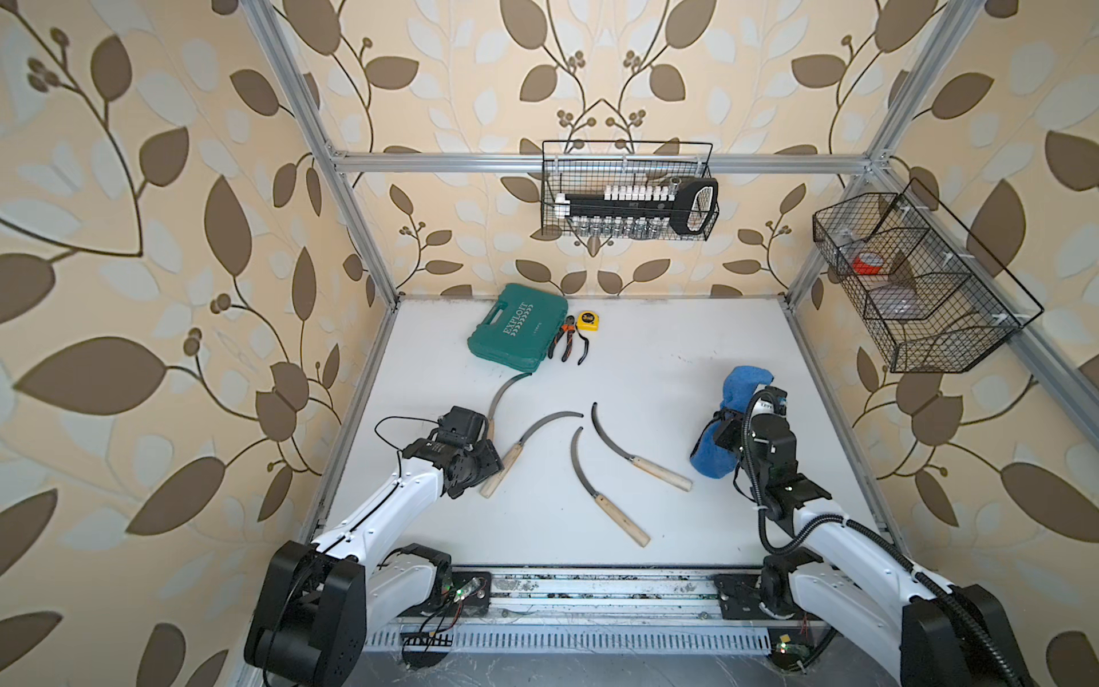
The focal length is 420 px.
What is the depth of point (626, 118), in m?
0.878
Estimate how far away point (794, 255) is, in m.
1.155
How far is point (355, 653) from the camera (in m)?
0.440
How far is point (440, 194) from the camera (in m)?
1.009
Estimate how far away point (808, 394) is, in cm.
104.6
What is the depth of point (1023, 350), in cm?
60.4
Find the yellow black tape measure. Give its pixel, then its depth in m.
(587, 320), 1.153 m
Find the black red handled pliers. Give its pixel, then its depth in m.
(570, 328), 1.145 m
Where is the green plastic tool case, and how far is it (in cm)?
(518, 328), 109.1 cm
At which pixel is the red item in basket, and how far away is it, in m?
(868, 262), 0.822 m
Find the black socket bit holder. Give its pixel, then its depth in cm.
(690, 205), 85.5 cm
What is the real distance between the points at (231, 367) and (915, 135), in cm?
133.9
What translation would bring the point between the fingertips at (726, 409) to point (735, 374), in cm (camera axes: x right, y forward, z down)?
1.3, -1.8, -7.3
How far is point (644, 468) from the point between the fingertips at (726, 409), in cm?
21.1
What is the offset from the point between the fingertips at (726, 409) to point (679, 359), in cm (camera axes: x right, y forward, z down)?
-3.8, 22.2, -9.2
